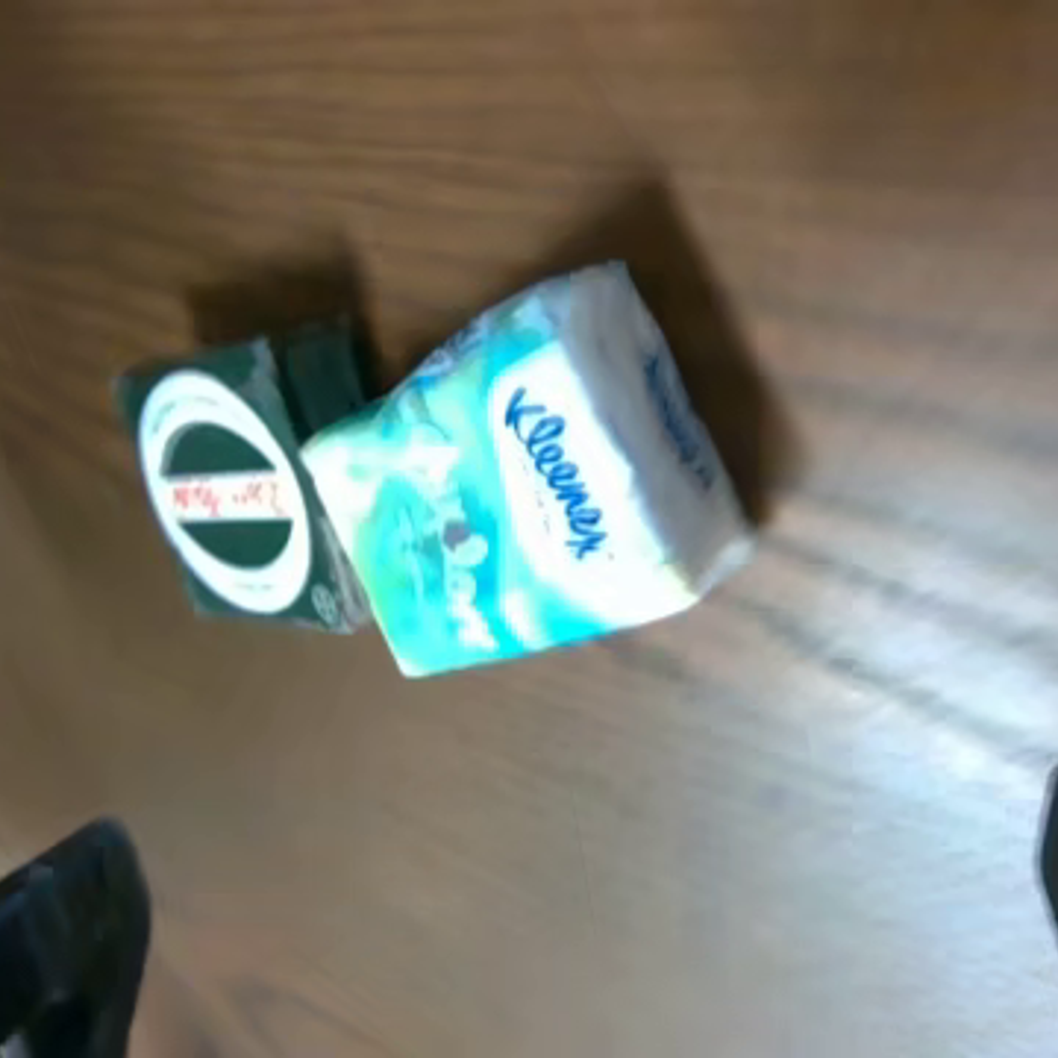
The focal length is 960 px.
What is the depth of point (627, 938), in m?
0.223
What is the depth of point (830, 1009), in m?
0.193
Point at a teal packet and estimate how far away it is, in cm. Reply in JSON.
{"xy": [521, 483], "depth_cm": 15.0}
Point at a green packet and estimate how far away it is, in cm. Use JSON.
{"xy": [221, 409], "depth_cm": 19.9}
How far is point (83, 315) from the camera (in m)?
0.269
